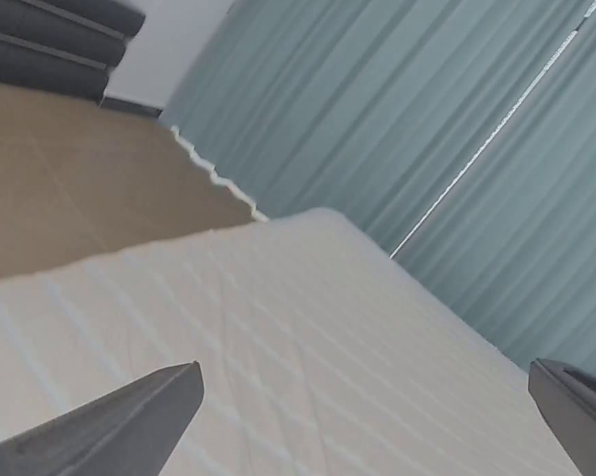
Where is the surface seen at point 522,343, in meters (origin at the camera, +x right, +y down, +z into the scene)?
(1.119, 0.575, 1.574)

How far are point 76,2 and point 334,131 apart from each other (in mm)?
1368

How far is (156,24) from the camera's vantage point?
164.8 centimetres

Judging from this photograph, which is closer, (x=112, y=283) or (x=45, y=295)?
(x=45, y=295)

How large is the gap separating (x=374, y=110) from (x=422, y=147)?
30.5cm

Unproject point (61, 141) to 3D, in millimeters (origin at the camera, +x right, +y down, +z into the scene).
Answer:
(-1012, -376, 1368)

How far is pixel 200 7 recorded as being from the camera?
173.6 centimetres

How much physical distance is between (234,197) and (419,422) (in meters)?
1.685

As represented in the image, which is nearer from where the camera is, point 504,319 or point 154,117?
point 504,319

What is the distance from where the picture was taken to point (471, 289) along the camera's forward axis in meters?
1.630

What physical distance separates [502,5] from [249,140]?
152.8 cm

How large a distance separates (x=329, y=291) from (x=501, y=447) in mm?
577

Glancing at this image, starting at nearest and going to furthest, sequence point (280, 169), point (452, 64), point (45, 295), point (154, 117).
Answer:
1. point (45, 295)
2. point (452, 64)
3. point (280, 169)
4. point (154, 117)

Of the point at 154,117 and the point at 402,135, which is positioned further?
the point at 154,117

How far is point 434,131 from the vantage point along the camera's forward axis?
157.5cm

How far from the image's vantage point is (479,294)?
161.8 cm

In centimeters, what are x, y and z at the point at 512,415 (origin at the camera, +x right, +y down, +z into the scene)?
(60.1, 54.6, 87.9)

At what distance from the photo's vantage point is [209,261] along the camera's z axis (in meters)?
0.672

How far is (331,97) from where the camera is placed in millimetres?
1746

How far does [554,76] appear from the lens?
4.269 feet

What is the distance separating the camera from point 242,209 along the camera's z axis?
204.8 cm

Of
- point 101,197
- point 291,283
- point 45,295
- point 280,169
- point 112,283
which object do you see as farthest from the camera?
point 280,169

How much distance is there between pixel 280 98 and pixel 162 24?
0.760m
